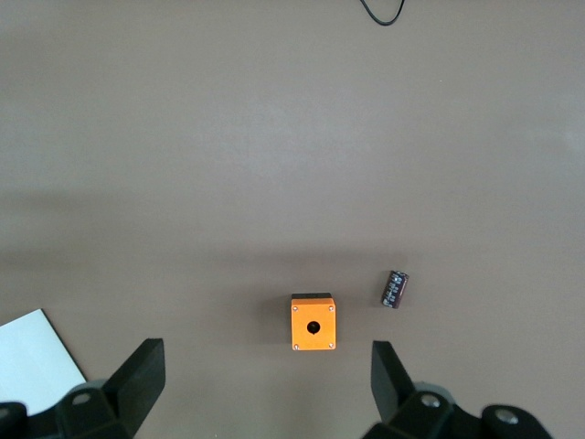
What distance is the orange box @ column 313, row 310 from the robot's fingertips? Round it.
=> 17 inches
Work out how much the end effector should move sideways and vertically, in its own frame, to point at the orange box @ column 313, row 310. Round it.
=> right: 2 inches, then down: 5 inches
